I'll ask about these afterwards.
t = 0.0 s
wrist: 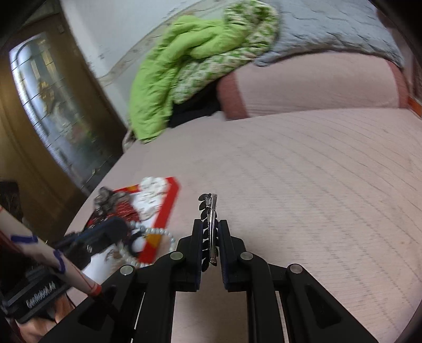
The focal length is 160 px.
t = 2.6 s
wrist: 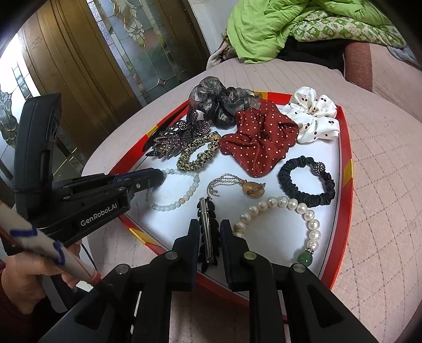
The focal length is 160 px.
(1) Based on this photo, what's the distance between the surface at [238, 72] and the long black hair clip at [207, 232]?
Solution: approx. 51.3 centimeters
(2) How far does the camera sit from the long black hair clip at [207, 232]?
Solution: approx. 12.2 centimeters
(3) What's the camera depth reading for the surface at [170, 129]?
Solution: approx. 19.7 centimeters
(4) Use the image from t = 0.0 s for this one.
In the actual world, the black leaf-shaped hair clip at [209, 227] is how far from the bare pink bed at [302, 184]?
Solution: approx. 18.4 centimeters
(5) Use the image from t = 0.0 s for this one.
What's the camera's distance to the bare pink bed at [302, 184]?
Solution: approx. 22.6 centimeters
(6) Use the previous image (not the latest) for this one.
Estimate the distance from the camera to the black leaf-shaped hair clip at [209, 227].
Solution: approx. 12.1 centimeters
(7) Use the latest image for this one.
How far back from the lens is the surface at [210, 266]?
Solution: approx. 11.6 centimeters
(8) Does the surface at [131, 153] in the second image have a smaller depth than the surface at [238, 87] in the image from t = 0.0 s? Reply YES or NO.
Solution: YES
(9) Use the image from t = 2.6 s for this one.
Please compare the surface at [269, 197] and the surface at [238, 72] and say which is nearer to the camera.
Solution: the surface at [269, 197]
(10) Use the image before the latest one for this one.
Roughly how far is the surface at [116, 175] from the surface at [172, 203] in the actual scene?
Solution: approx. 42.0 centimeters
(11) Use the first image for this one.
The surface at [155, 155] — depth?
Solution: approx. 54.6 centimeters
